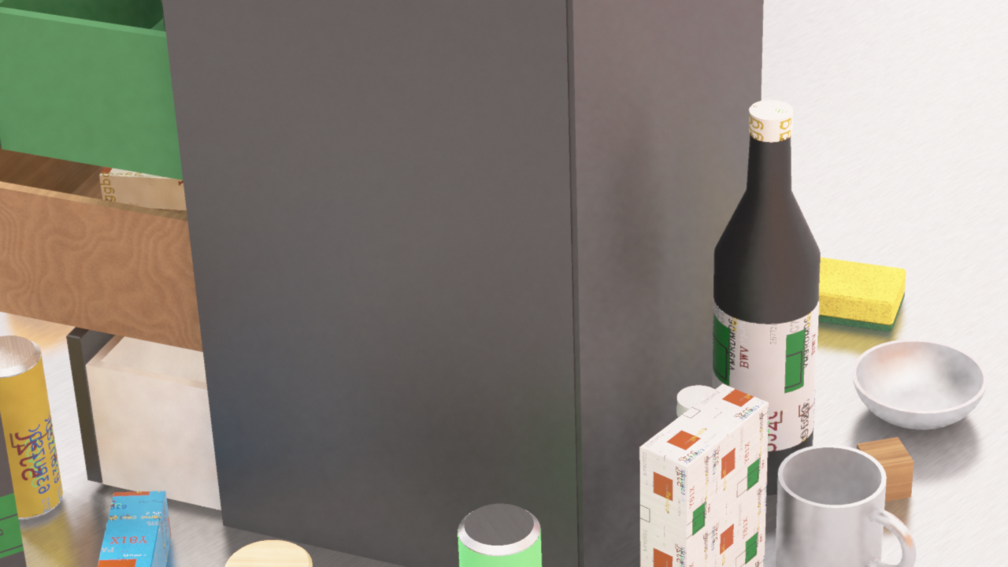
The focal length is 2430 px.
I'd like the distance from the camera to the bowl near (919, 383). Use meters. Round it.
1.9m
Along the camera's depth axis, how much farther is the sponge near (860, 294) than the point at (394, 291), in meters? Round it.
0.4m
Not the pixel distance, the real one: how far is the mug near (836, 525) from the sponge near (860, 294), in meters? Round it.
0.4m
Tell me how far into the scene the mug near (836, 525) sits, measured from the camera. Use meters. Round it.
1.7m
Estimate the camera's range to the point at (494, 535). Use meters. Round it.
1.6m
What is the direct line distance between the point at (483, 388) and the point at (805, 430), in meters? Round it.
0.3m
